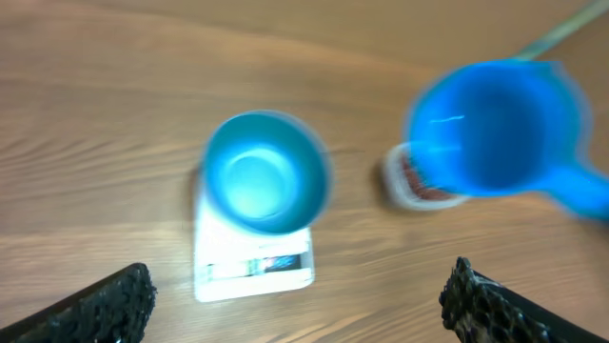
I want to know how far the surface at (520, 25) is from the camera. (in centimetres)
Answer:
Approx. 73.8 centimeters.
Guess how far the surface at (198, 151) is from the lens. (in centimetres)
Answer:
Approx. 46.7 centimeters.
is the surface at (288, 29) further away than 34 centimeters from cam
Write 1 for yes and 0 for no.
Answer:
1
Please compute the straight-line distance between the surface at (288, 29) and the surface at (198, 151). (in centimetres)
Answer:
Approx. 32.5 centimeters.
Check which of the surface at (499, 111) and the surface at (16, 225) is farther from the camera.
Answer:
The surface at (16, 225).
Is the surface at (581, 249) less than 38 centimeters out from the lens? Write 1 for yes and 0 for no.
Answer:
0
